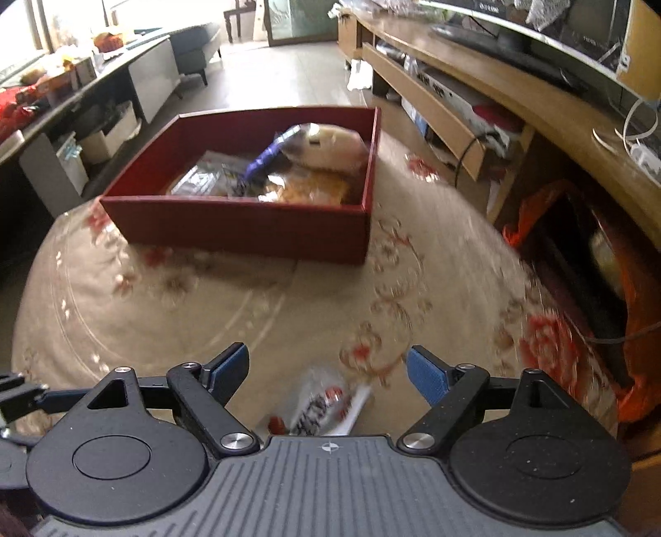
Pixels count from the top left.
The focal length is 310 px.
farther object (the point at [167, 81] | the purple packet at [269, 155]) = the point at [167, 81]
camera-to-red box at [248, 231] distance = 25.4 centimetres
closer to camera (the pale bagged bun at [335, 143] vs the white snack packet at [322, 407]) = the white snack packet
nearer item, the point at [485, 48] vs the point at [288, 178] = the point at [288, 178]
